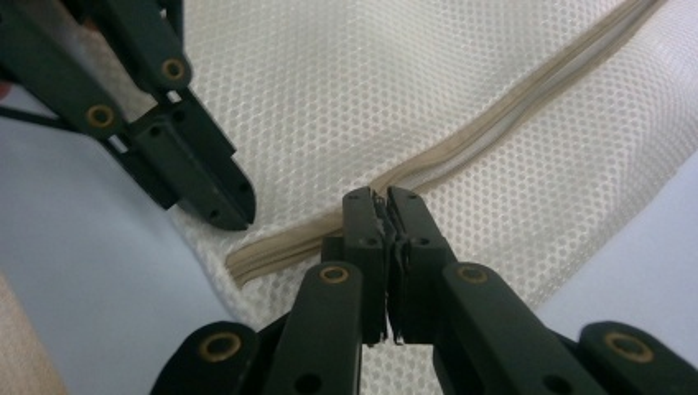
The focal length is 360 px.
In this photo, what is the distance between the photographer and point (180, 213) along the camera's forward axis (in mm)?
114

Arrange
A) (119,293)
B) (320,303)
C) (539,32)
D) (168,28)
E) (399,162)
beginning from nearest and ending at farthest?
(320,303), (168,28), (119,293), (399,162), (539,32)

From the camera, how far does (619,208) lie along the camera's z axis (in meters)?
0.15

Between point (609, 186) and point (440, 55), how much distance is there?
89 mm

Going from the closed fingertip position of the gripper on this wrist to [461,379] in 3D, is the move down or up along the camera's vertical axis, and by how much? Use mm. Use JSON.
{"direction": "down", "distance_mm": 25}

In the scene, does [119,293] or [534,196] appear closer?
[119,293]

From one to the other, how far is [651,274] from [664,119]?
71 mm

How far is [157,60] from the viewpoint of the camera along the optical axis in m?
0.09

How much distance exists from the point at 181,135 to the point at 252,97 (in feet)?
0.14

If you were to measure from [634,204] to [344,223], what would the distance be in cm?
14.3

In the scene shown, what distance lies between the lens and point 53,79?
0.07 m

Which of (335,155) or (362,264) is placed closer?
(362,264)

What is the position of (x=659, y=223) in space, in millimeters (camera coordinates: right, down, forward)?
(148, 12, 168)

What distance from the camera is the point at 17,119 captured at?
0.08m

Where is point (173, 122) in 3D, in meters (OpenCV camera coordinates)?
(-0.044, -0.019, 0.089)

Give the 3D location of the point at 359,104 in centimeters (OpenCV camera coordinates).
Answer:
(0.4, -3.5, 13.7)

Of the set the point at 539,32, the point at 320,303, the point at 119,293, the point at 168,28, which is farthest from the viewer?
the point at 539,32

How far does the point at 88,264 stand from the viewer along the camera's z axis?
0.11 metres

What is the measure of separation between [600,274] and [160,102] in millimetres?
176

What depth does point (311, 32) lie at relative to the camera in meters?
0.14

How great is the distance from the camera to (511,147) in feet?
0.47

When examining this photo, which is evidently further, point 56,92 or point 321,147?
point 321,147

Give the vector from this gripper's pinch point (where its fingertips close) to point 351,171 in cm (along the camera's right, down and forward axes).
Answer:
(-0.8, -1.5, 1.3)

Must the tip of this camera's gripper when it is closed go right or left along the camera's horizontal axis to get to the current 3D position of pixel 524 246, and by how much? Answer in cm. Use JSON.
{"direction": "right", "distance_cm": 5.7}

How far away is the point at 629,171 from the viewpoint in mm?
151

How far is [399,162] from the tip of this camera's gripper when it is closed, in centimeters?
3.0

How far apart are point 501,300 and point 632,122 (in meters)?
0.14
